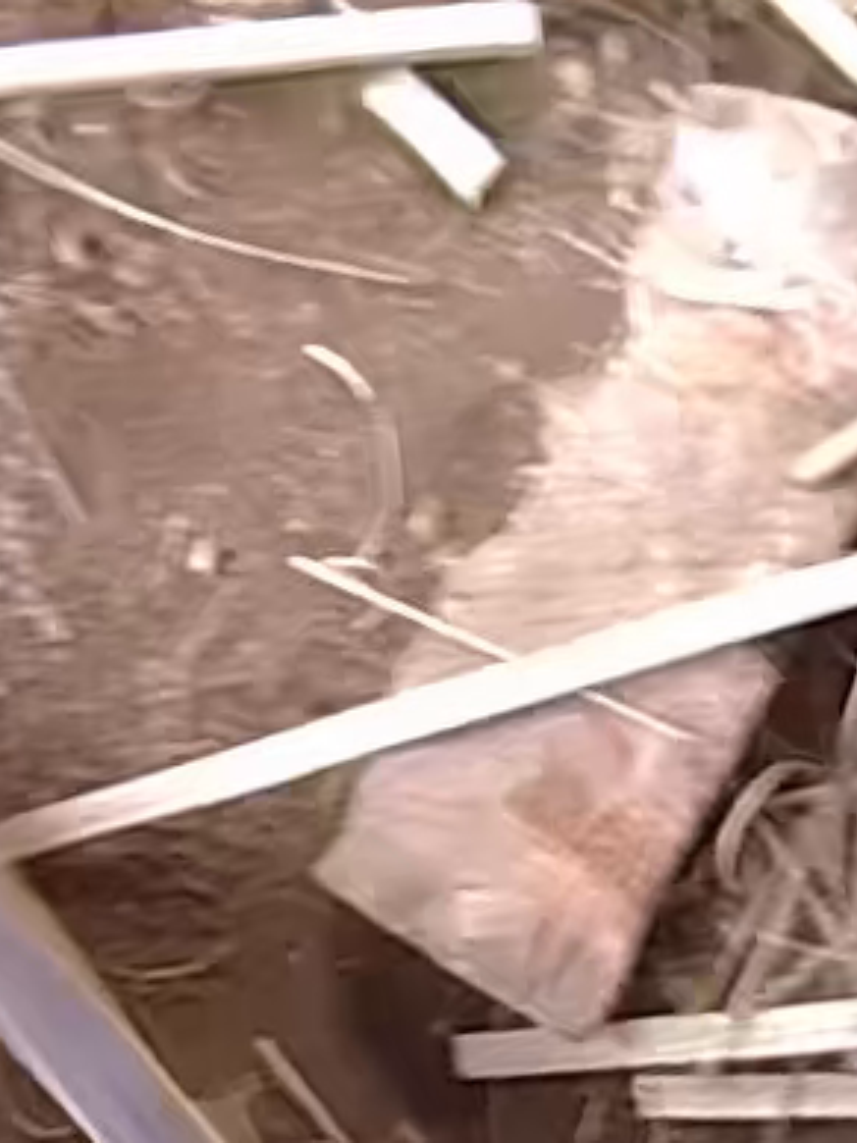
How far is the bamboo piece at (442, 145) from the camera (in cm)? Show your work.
Opposite edges: (371, 74), (489, 189)
Actual size: about 5.7 cm
Apparent size = sqrt((489 - 371)^2 + (189 - 74)^2) = 165 px
Focal length: about 1750 px
Depth = focal length * actual size / apparent size = 1750 * 5.7 / 165 = 60.5 cm
